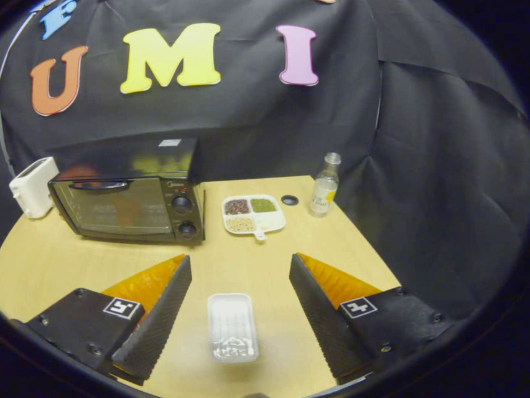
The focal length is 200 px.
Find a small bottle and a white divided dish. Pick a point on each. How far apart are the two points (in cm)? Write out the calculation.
Small bottle: pixel (326, 184), depth ≈ 46.4 cm
White divided dish: pixel (268, 222), depth ≈ 49.6 cm
Gap across the image ≈ 17.8 cm
Depth gap = 49.6 − 46.4 = 3.2 cm
Total distance = √(gap across the image² + depth gap²) = √(17.8² + 3.2²) = 18.1 cm
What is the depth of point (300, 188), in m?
0.670
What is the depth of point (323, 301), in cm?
7.8
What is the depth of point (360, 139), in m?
0.798
